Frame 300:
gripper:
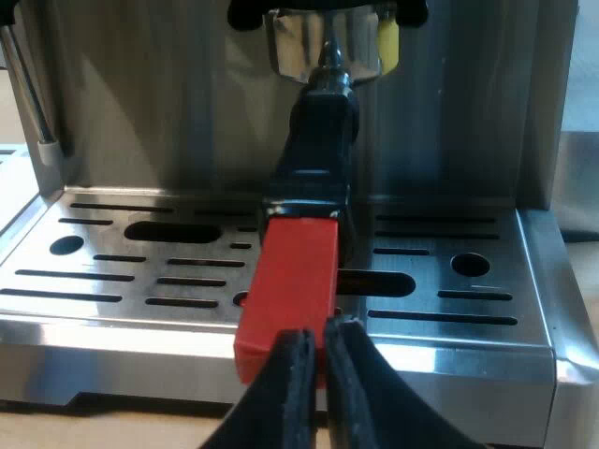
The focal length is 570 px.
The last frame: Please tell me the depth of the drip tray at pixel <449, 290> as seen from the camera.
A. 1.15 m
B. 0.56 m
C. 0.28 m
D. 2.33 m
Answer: C
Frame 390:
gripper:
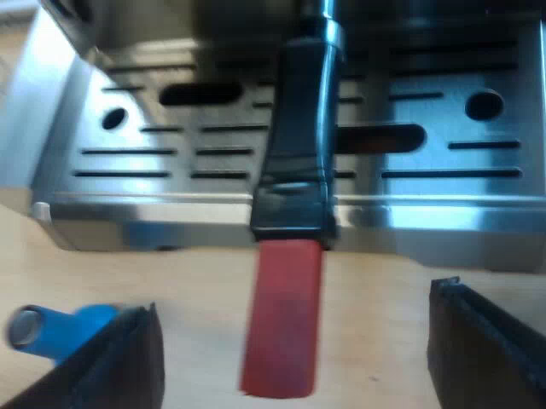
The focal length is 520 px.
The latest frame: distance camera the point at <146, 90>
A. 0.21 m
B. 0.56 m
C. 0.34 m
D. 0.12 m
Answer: C
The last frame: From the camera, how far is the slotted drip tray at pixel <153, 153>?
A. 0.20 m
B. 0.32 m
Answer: B
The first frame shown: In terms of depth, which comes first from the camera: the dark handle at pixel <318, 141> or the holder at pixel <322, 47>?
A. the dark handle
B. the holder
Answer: A
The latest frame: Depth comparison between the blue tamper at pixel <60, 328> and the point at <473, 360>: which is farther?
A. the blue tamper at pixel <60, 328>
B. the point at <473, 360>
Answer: A
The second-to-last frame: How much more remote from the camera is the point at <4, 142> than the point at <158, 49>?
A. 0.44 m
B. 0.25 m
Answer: B
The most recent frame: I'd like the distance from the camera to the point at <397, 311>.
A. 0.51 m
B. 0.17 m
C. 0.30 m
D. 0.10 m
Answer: C
